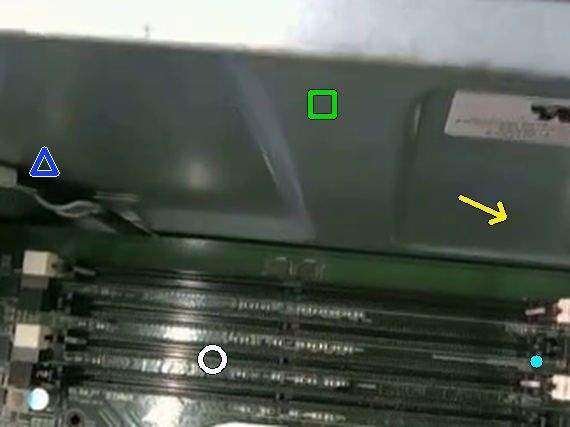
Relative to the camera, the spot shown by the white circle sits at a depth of 201mm.
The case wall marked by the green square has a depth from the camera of 101mm.
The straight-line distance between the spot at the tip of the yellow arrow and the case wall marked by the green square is 71mm.
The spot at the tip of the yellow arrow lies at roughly 154mm from the camera.
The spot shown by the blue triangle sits 166mm from the camera.
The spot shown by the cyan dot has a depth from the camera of 188mm.
